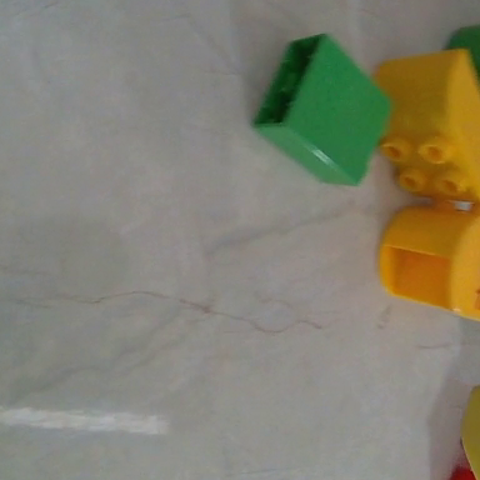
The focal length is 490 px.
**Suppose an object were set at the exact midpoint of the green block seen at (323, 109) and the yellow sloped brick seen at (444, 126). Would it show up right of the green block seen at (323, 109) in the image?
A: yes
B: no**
A: yes

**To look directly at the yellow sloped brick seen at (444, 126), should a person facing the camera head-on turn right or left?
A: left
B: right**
A: left

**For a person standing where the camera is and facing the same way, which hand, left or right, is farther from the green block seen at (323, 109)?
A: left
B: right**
A: left

